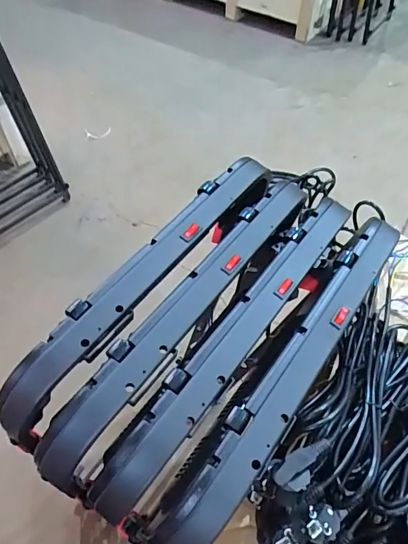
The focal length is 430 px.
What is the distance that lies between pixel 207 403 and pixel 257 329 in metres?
0.096

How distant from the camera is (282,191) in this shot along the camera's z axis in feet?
1.846

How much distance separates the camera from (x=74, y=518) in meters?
1.265

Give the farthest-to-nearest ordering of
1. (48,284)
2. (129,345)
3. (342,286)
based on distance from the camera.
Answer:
(48,284) → (342,286) → (129,345)

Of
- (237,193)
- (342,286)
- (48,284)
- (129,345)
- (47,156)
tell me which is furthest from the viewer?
(47,156)

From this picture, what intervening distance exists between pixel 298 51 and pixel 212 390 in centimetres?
255.3

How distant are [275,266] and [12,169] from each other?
2063 millimetres

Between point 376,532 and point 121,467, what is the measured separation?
0.250 m

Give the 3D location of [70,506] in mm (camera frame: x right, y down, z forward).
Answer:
(-401, 705, 1283)

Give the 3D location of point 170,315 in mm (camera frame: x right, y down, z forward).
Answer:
(-35, 47, 458)

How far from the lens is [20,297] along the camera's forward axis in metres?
1.713

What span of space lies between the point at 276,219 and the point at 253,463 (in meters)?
0.294

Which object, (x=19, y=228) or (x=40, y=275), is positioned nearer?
(x=40, y=275)

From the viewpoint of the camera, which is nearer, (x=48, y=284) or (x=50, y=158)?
(x=48, y=284)

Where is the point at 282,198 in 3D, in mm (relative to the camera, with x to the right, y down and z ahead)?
(101, -93, 553)

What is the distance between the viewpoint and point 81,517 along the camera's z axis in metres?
1.264

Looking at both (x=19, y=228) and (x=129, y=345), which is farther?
(x=19, y=228)

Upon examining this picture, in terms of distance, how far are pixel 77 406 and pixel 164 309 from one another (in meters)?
0.129

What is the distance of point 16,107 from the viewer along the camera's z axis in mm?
1946

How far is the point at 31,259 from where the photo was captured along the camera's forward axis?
1.815 meters

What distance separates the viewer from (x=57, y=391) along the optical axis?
0.559m

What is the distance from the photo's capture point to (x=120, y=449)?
39.6 cm

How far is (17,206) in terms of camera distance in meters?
2.139
